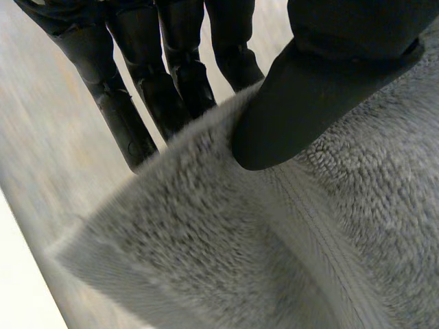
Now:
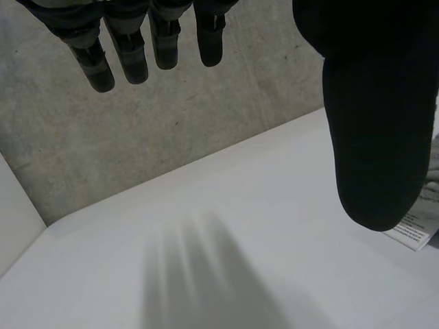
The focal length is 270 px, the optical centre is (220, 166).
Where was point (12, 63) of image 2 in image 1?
[67, 205]
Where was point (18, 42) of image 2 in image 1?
[73, 186]
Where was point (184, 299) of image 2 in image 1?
out of view
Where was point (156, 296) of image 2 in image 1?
out of view
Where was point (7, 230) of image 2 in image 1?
out of view
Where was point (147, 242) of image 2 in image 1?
out of view
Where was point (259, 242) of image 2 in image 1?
out of view
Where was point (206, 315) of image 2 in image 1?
out of view
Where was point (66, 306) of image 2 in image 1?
out of view
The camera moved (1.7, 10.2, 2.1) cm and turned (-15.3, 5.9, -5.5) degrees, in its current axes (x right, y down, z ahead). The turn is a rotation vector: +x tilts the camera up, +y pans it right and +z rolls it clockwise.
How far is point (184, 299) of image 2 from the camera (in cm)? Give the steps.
Same point in image 1: out of view, so can't triangulate
Estimated depth ≈ 24.7 cm
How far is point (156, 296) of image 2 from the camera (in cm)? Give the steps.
Same point in image 1: out of view, so can't triangulate
Estimated depth ≈ 26.2 cm
